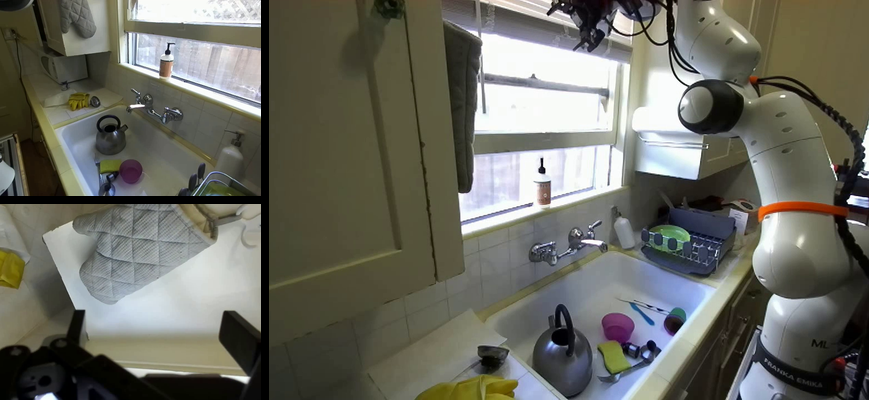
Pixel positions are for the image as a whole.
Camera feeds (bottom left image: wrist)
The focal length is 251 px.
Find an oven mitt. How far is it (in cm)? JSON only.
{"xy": [139, 243], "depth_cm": 43.6}
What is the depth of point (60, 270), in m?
0.68
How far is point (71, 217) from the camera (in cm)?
120.2
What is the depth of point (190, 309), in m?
0.51
